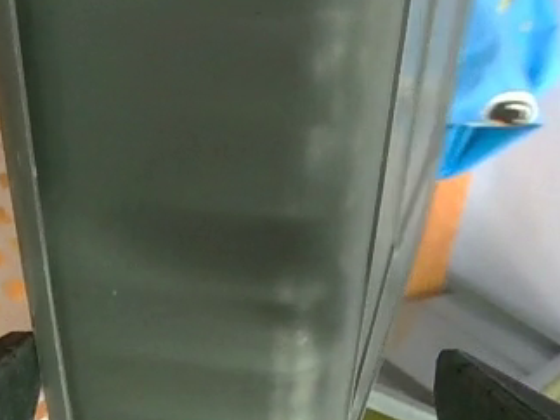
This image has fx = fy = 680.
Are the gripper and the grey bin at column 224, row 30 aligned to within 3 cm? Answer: no
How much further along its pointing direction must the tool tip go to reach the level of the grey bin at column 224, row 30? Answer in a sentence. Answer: Along the tool axis, the grey bin at column 224, row 30 sits beyond the tool tip by 0.5 cm.
